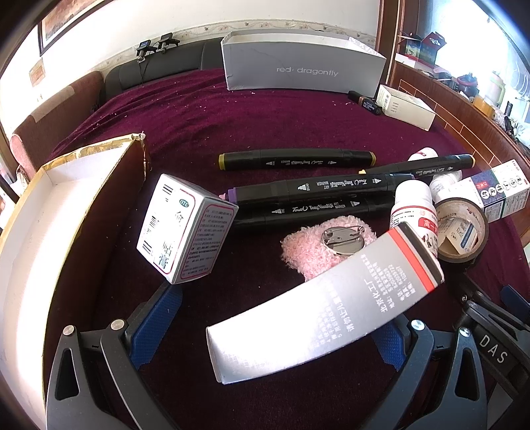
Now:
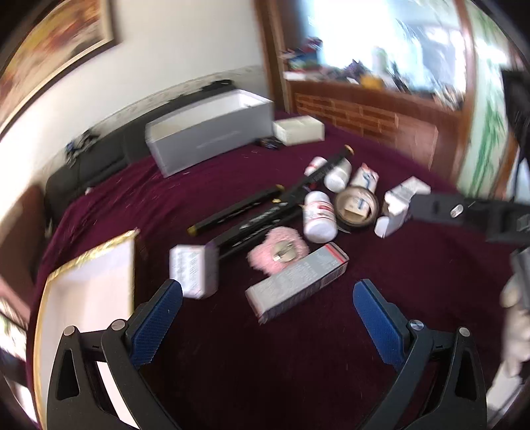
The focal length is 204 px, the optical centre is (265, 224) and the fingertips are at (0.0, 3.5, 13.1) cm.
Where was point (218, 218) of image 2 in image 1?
[269, 157]
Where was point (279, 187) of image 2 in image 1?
[371, 155]
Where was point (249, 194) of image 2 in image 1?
[325, 147]
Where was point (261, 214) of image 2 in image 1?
[334, 182]
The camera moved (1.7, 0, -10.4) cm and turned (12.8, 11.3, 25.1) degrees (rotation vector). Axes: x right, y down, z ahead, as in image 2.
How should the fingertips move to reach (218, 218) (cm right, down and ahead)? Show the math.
Match in image 1: (269, 157)
Lens distortion: small
Corrected for the turn = (269, 157) rotated by (-12.8, -11.3, -25.1) degrees = (211, 216)
Disparity in x = 211 − 218 = -7 px, too small to triangulate
Estimated depth ≈ 27.8 cm
Right of the camera = (x − centre x) × depth / focal length = (218 − 265) × 27.8 / 204 = -6.4 cm
Down from the camera = (y − centre y) × depth / focal length = (218 − 224) × 27.8 / 204 = -0.8 cm
Offset = (right, down, depth) − fingertips = (-6.4, -0.8, 27.8) − (0.0, 3.5, 13.1) = (-6.4, -4.3, 14.7) cm
Between the fingers? no
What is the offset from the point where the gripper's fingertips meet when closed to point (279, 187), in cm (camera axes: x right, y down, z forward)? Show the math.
Match in image 1: (371, 155)
Lens distortion: too large to triangulate
Estimated depth ≈ 30.6 cm
Right of the camera = (x − centre x) × depth / focal length = (279 − 265) × 30.6 / 204 = 2.1 cm
Down from the camera = (y − centre y) × depth / focal length = (187 − 224) × 30.6 / 204 = -5.5 cm
Offset = (right, down, depth) − fingertips = (2.1, -5.5, 30.6) − (0.0, 3.5, 13.1) = (2.1, -9.0, 17.5) cm
Between the fingers? no
